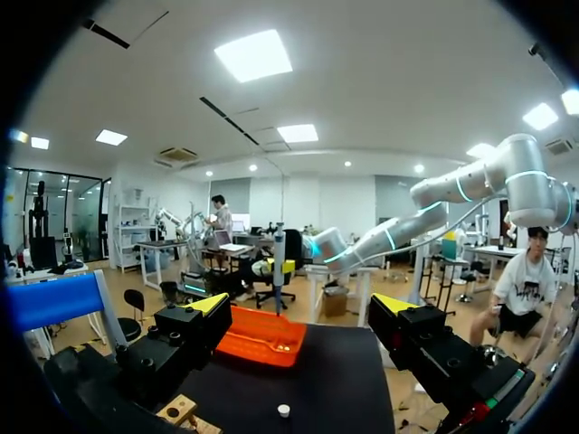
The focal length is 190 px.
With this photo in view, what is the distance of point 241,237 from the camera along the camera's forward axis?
17.749 ft

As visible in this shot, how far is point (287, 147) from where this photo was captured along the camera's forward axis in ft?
11.99

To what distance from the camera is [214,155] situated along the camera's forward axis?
3862 mm

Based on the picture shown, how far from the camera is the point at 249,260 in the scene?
2.70 metres

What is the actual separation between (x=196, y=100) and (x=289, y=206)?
3.85m

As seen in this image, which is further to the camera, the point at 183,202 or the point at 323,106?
the point at 183,202

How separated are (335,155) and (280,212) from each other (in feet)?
7.91

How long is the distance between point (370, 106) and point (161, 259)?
15.574 ft

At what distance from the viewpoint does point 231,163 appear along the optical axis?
417.4cm

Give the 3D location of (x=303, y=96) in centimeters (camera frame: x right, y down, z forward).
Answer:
(6.0, -157.5, 194.5)

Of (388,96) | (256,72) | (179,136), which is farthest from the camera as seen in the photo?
(179,136)

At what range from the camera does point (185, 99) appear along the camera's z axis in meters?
1.68

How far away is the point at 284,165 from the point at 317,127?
198.3 cm

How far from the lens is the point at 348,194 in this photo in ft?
16.97

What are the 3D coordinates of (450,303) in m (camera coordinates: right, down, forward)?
(2.272, 1.154, 2.019)

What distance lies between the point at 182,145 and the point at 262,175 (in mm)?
2848

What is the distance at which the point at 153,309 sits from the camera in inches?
69.04

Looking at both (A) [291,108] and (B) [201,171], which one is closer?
(A) [291,108]

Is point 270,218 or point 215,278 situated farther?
point 270,218

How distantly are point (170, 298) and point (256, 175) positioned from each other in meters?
4.40

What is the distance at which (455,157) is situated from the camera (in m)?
3.00

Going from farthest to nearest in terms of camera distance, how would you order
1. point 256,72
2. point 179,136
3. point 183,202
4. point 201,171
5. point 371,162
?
point 183,202 > point 201,171 > point 371,162 > point 179,136 > point 256,72

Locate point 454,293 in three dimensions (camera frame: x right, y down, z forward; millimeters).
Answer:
(2687, 1161, 2344)
